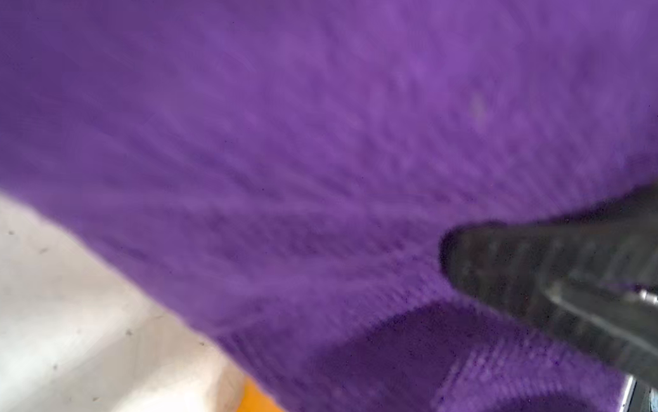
Can you see whether the surface at (234, 376) or the surface at (30, 294) is farther from the camera?
=> the surface at (234, 376)
Can you see whether the surface at (438, 410) or the surface at (135, 388) is farther from the camera?
=> the surface at (135, 388)
Can you see whether the surface at (332, 397) or the surface at (40, 403) is farther from the camera?
=> the surface at (40, 403)
distance the surface at (438, 410) and the surface at (30, 294)
Measure in cm.
=> 8.7 cm
What's the length of the vector from the surface at (332, 397) to the surface at (40, 403)? Measure in cm.
=> 7.3 cm
So how far is the surface at (234, 376) from the surface at (135, 388)? Measure in cm.
=> 2.7 cm
Let me know the depth of the surface at (102, 375). Measure in cm.
=> 10.7 cm
